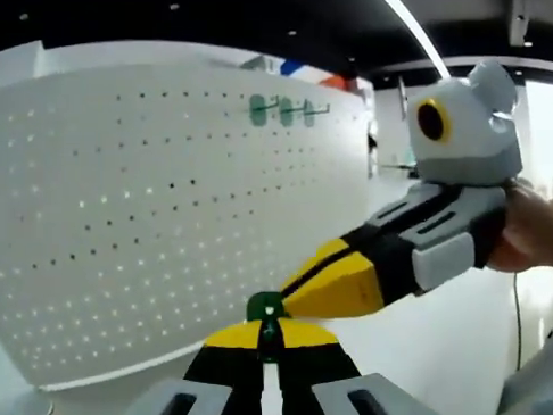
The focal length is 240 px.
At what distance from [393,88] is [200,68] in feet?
17.16

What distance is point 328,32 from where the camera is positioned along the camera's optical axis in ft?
9.04

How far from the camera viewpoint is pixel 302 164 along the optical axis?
0.38 m

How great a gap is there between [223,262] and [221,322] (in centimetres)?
9.6

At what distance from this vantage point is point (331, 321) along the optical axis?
1.126 ft

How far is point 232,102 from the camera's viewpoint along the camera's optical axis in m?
0.28

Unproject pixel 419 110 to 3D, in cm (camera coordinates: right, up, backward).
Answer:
(8.9, 6.0, -12.3)

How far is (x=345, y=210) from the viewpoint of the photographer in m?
0.47

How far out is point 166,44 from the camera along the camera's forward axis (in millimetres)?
2151

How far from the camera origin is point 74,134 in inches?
6.63

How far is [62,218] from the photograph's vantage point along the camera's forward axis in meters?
0.17

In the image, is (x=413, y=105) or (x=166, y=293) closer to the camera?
(x=413, y=105)

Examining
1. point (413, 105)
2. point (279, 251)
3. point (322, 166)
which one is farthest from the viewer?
point (322, 166)

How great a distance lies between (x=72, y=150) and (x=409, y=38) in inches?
179.60

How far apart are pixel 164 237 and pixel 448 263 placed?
26.1cm

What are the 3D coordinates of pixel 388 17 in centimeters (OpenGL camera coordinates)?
(163.1, 268.7, -236.2)

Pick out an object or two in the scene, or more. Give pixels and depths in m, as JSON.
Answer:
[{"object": "white table", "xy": [432, 351], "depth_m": 0.233}, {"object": "small green hook", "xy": [265, 308], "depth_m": 0.117}, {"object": "big white pegboard", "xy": [148, 214], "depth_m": 0.235}]

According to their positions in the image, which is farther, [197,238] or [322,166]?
[322,166]
